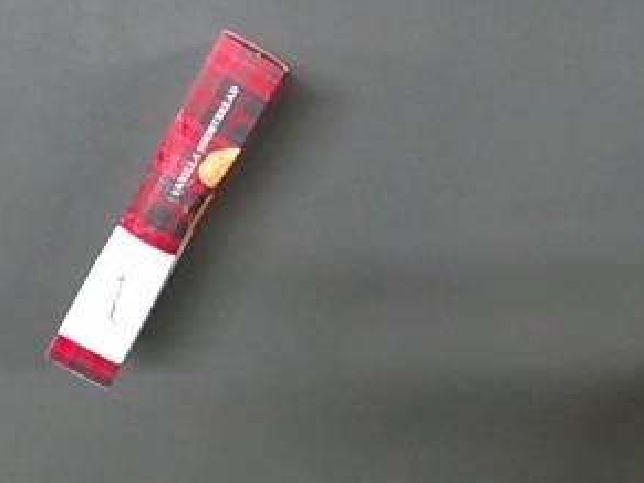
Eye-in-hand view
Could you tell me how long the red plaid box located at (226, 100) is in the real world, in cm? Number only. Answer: 21.2
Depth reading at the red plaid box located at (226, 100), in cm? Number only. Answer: 45.7
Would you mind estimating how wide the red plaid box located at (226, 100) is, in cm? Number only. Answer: 3.7
